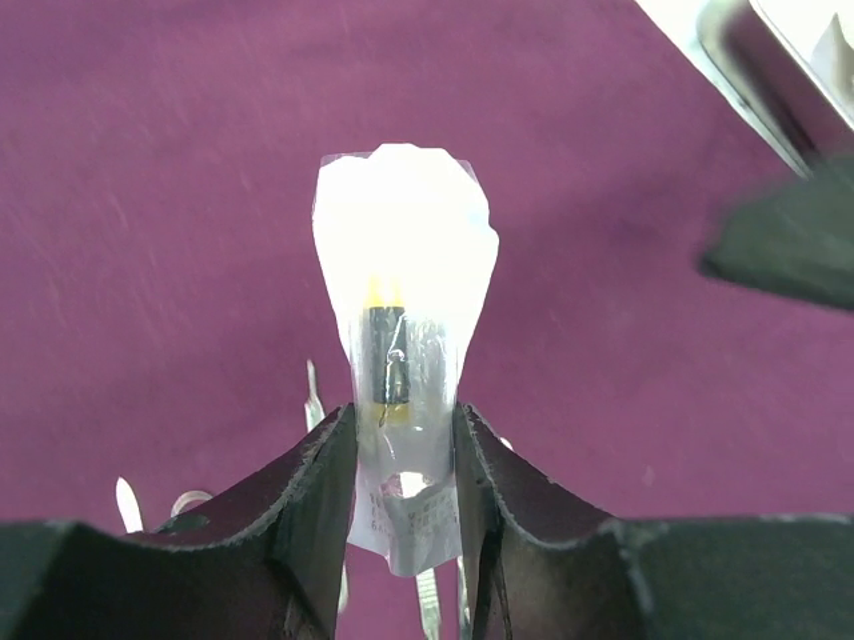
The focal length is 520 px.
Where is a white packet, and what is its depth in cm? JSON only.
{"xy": [404, 236], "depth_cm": 13.7}
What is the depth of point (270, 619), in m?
0.06
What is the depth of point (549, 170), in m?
0.27
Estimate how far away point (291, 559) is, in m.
0.07
